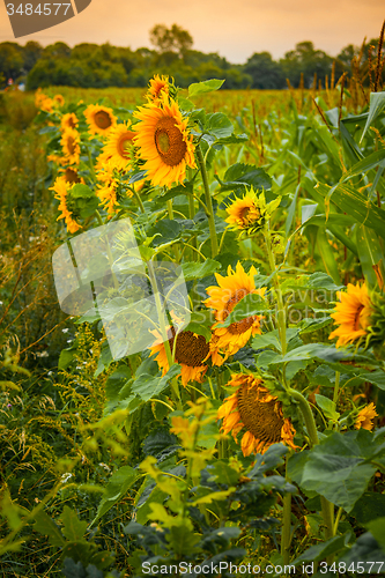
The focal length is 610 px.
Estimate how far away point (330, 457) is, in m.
0.938
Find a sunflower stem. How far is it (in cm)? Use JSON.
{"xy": [313, 442], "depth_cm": 105.8}
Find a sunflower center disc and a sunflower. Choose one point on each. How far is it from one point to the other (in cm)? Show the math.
Sunflower center disc: at (259, 415), depth ≈ 111.2 cm
Sunflower: at (228, 304), depth ≈ 119.4 cm
Offset in the image plane ≈ 20.6 cm
Depth offset = 119.4 − 111.2 = 8.2 cm
Straight-line distance = √(offset in the image plane² + depth offset²) = √(20.6² + 8.2²) = 22.2 cm
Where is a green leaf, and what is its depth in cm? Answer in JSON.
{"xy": [340, 467], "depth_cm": 92.5}
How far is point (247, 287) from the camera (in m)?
1.170
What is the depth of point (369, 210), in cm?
154.3
